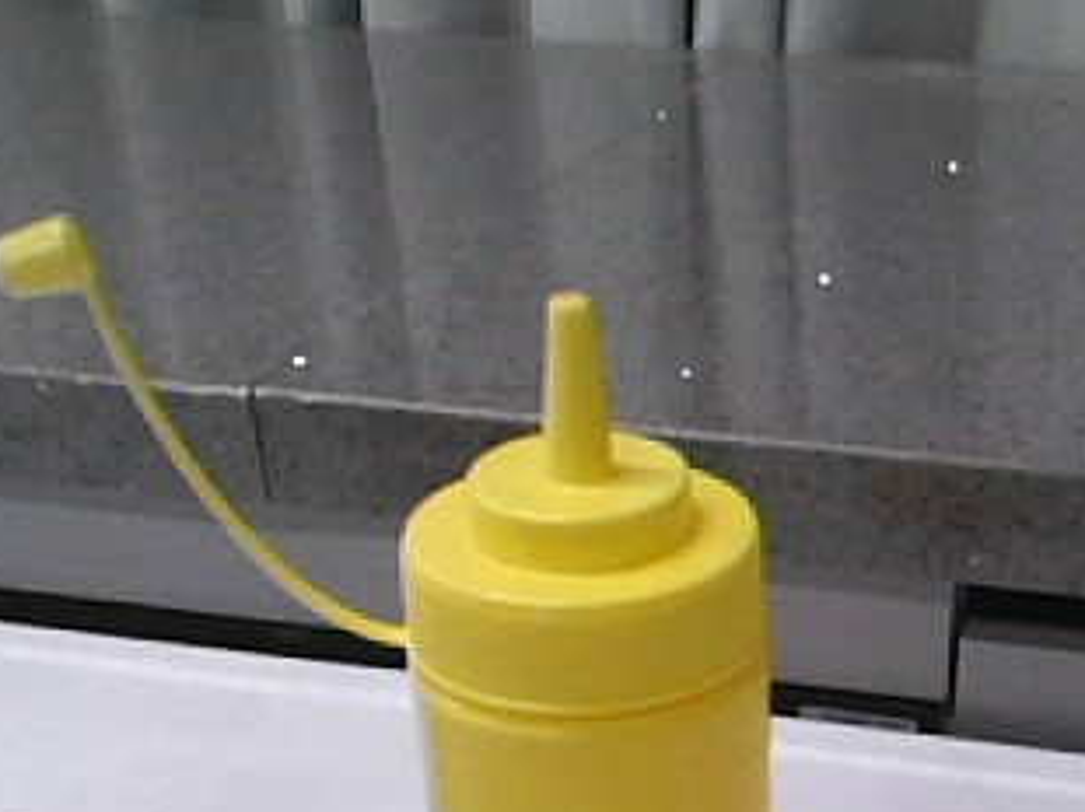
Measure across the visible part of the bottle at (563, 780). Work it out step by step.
Real size ≈ 6.0 cm
Opposite edges: (431, 794), (765, 760)
Size in pixels = √((765 − 431)² + (794 − 760)²) = 336 px
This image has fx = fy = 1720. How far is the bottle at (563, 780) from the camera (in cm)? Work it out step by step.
Distance from the camera = focal length × real size ÷ size in pixels = 1720 × 6.0 ÷ 336 = 30.7 cm
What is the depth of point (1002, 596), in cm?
54.2
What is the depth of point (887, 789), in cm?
51.8
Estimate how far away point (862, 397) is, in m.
0.541
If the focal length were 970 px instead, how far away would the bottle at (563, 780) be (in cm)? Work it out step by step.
Distance from the camera = focal length × real size ÷ size in pixels = 970 × 6.0 ÷ 336 = 17.3 cm
